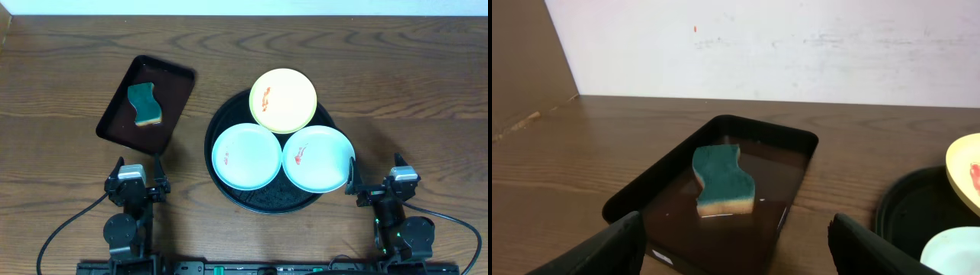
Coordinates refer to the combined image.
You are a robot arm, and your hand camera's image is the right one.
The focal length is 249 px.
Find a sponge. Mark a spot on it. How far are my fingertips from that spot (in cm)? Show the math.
Where the fingertips would meet: at (735, 226), depth ~ 9.5 cm
Sponge: at (724, 182), depth ~ 31.9 cm
Ahead = object depth - fingertip depth = 31.9 - 9.5 = 22.4 cm
Right of the fingertips ~ -1.7 cm
Down from the fingertips ~ 2.3 cm
Total distance = sqrt(ahead**2 + right**2 + down**2) = sqrt(22.4**2 + (-1.7)**2 + 2.3**2) = 22.6 cm
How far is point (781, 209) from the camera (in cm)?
31.2
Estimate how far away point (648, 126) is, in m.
0.51
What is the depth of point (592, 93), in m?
0.68
